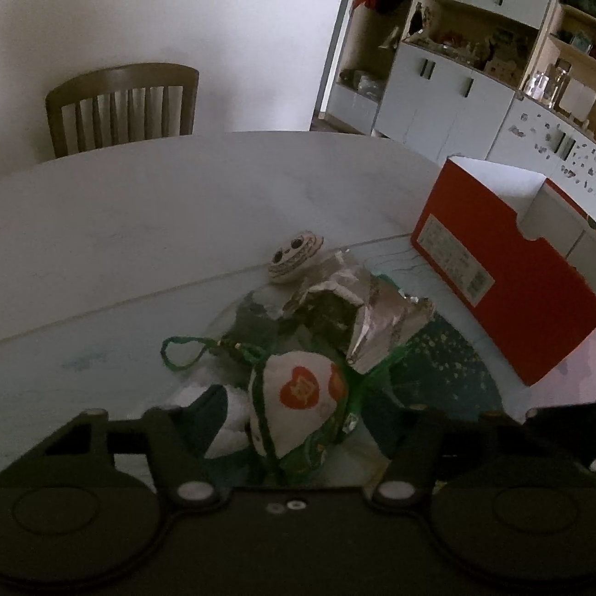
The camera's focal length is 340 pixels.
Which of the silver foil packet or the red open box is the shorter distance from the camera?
the silver foil packet
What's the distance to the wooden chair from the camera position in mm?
around 661 mm
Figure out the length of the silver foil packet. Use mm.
around 85 mm
